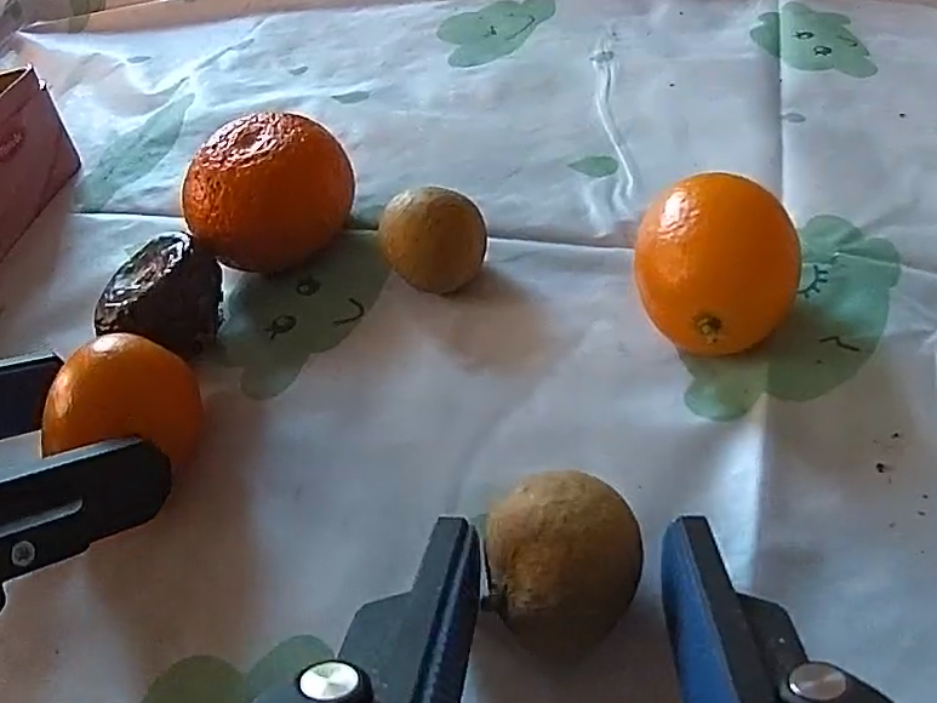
### If the small brown fruit @ (565,538) were moved to the other side of the tangerine @ (720,264), which way would it travel in the picture, right or left?
Right

### If the tangerine @ (720,264) were shoved straight away from the dark wrinkled fruit @ (167,292), which way would it slide in the camera's view, right or left?
Right

### Would cropping away the left half of this picture keep the dark wrinkled fruit @ (167,292) in view?
No

